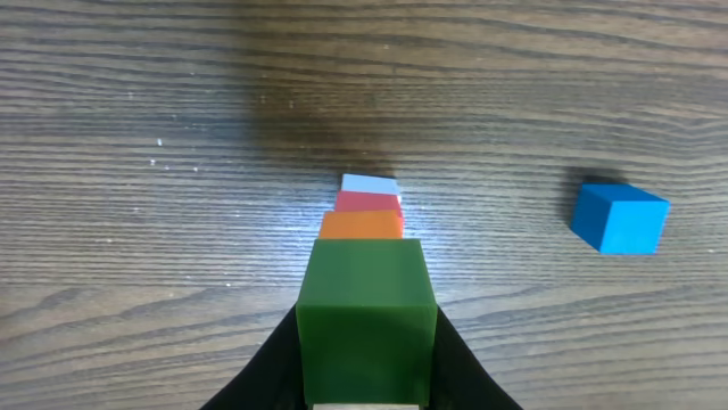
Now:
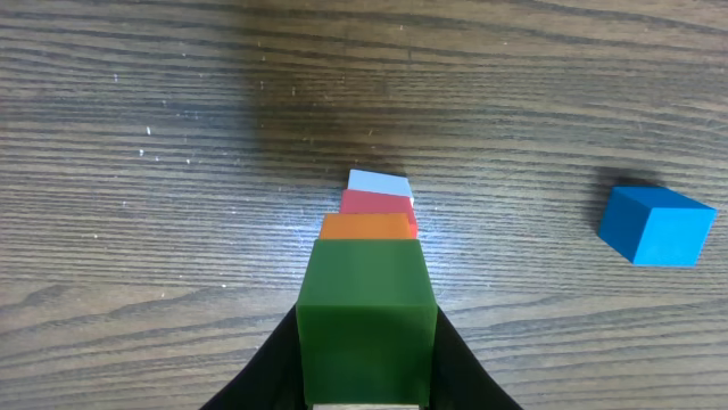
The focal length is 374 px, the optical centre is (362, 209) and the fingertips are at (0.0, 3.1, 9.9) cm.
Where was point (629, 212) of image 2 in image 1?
[596, 207]
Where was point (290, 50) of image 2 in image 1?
[288, 68]
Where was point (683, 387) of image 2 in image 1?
[657, 371]
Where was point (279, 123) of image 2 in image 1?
[278, 133]
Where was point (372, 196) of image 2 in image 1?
[365, 196]
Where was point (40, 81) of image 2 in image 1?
[61, 99]
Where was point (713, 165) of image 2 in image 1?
[668, 163]
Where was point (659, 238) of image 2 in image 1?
[622, 230]
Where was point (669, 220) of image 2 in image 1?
[629, 212]
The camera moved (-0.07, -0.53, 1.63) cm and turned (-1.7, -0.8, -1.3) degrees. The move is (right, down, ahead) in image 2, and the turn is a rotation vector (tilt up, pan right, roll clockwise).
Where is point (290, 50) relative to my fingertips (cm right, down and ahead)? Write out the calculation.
Same point in image 1: (288, 68)
Lens distortion: small
Without the rotation = (288, 68) rotated by (1.7, 0.8, 1.3) degrees = (296, 54)
Shift in x = 296 − 290 = 6 px, too small to triangulate
Estimated depth ≈ 14.8 cm
Right of the camera = (x − centre x) × depth ÷ focal length = (290 − 362) × 14.8 ÷ 374 = -2.8 cm
Down from the camera = (y − centre y) × depth ÷ focal length = (50 − 209) × 14.8 ÷ 374 = -6.3 cm
From the fingertips = (right, down, depth) − fingertips = (-2.8, -6.3, 14.8) − (0.0, 3.1, 9.9) = (-2.8, -9.4, 4.9) cm
If I closed now, would that point be between the fingertips? no
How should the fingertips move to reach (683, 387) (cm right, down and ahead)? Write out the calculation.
Same point in image 1: (657, 371)
Lens distortion: small
Without the rotation = (657, 371) rotated by (1.7, 0.8, 1.3) degrees = (658, 366)
Shift in x = 658 − 683 = -25 px
Pixels from centre = 658 − 362 = 296 px
Depth = (focal length × move right − pixels from centre × move ahead) ÷ shift = (374 × (-0.07) − 296 × 1.63) ÷ (-25) = (-26.18 − 482.48) ÷ (-25) = -508.66 ÷ (-25) = 20.3 cm
Right of the camera ≈ 17.6 cm
Down from the camera ≈ 9.8 cm
From the fingertips = (right, down, depth) − fingertips = (17.6, 9.8, 20.3) − (0.0, 3.1, 9.9) = (17.6, 6.7, 10.4) cm
If I closed now, would that point be between the fingertips? no
